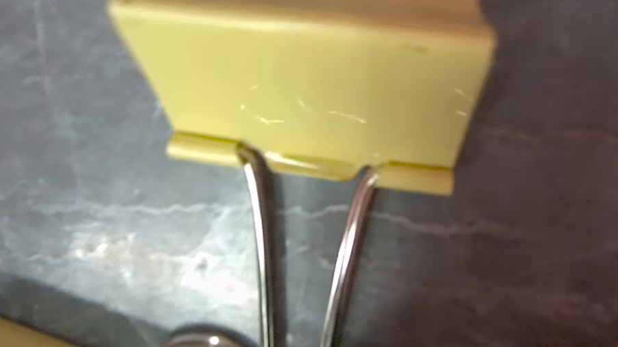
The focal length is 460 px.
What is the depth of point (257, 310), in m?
0.096
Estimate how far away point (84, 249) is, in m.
0.097
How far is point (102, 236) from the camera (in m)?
0.095
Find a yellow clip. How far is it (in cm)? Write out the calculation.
Location: (328, 68)
Opposite edges: (129, 48), (478, 94)
Apparent span = sqrt((478 - 129)^2 + (94 - 48)^2) = 352 px
Physical span ≈ 5.0 cm
Depth = focal length * physical span / apparent span = 460 * 5.0 / 352 = 6.5 cm
